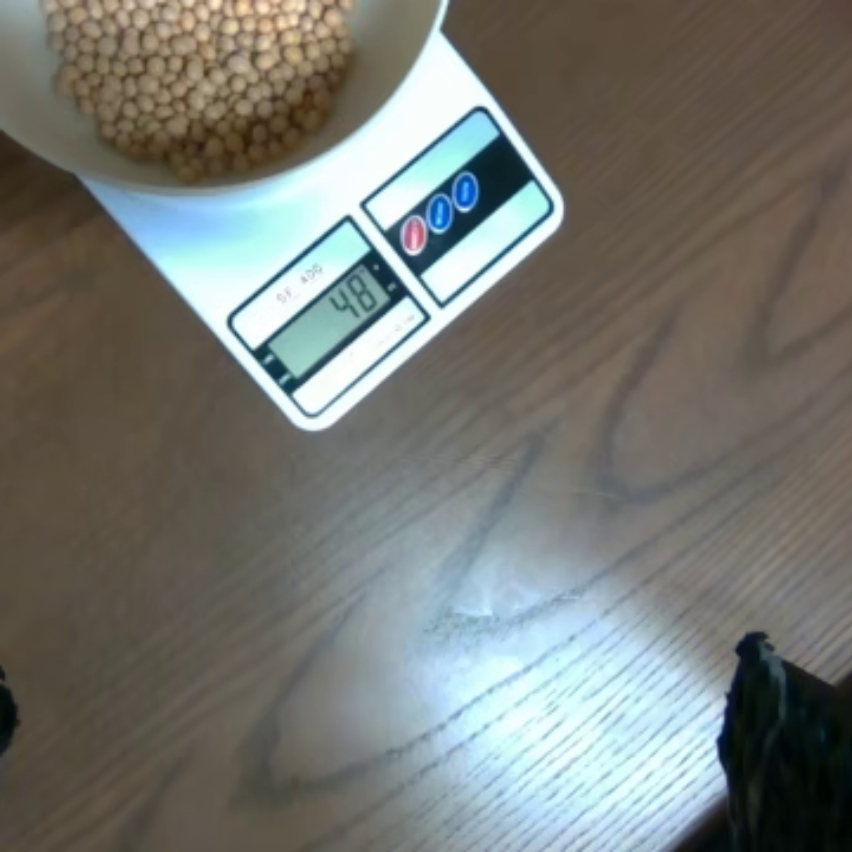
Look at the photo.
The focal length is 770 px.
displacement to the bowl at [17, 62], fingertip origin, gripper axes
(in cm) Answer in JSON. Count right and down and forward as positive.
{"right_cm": -12.2, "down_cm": -6.9, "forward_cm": 21.9}
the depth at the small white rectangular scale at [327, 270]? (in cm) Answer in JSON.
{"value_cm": 31.7}
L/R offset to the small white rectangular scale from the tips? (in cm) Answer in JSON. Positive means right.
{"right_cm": -1.8}
